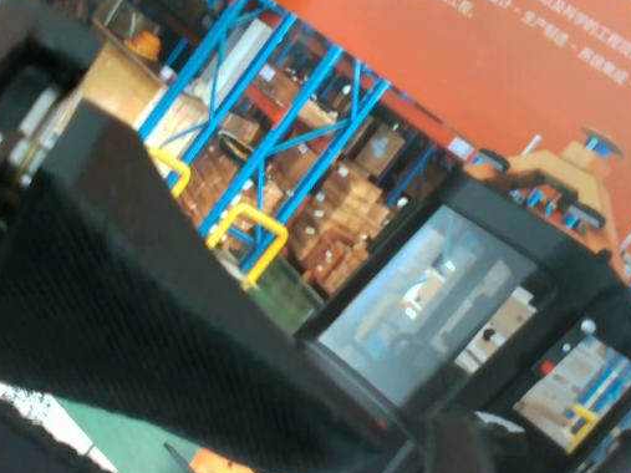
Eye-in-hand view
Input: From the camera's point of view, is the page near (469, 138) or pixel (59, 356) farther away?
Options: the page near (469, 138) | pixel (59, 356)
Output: the page near (469, 138)
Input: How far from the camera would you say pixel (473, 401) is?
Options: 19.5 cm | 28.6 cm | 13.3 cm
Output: 19.5 cm
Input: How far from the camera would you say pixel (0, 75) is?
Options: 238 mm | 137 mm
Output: 137 mm
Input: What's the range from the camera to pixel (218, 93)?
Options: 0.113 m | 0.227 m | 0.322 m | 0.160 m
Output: 0.227 m
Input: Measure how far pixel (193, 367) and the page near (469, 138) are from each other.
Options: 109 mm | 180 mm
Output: 109 mm
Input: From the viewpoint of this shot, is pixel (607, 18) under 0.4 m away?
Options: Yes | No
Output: Yes
